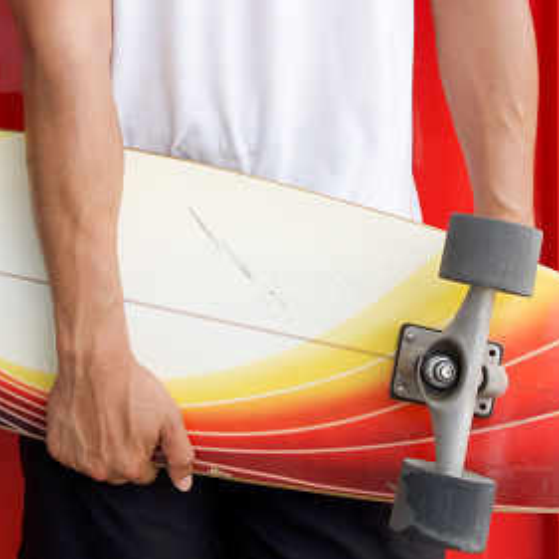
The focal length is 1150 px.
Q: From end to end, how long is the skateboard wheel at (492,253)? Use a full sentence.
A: The longest measurement of the skateboard wheel at (492,253) is around 0.065 meters.
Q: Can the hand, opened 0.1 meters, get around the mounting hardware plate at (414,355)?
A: yes
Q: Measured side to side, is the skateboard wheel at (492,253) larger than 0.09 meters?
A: no
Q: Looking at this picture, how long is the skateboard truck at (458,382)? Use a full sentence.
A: Based on the photo, the length of the skateboard truck at (458,382) is estimated at 0.233 meters.
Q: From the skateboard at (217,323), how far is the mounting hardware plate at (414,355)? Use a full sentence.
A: The direct distance between the skateboard at (217,323) and the mounting hardware plate at (414,355) works out to 0.166 meters.
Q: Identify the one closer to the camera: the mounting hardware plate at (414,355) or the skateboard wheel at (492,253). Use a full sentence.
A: Measured from the camera, the closer of the mounting hardware plate at (414,355) and the skateboard wheel at (492,253) is the skateboard wheel.
